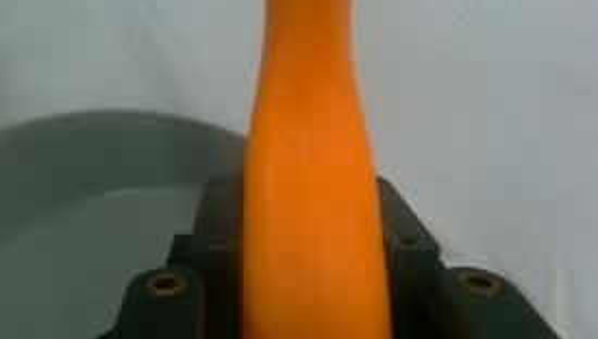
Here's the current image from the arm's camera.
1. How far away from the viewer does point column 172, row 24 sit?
9.4 inches
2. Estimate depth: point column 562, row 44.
8.3 inches
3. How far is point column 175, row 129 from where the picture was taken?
7.9 inches
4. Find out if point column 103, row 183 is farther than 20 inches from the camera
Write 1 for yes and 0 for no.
0
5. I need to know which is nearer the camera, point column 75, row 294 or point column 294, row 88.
point column 294, row 88
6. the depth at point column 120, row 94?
8.5 inches
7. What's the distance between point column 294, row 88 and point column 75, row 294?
4.9 inches
